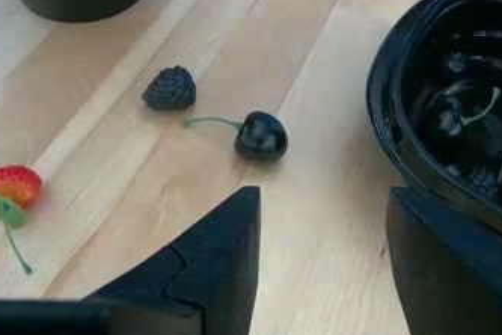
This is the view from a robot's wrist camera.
In the pointing direction, the distance still to close between the jaws and the dark cherry @ column 261, row 133 is 5 inches.
For the fingers to line up with the strawberry @ column 9, row 189, the hand should shift 5 inches left.
Relative to my fingers, the blackberry @ column 171, row 88 is on my left.
In the photo, the dark cherry @ column 261, row 133 is found to the left of the gripper.
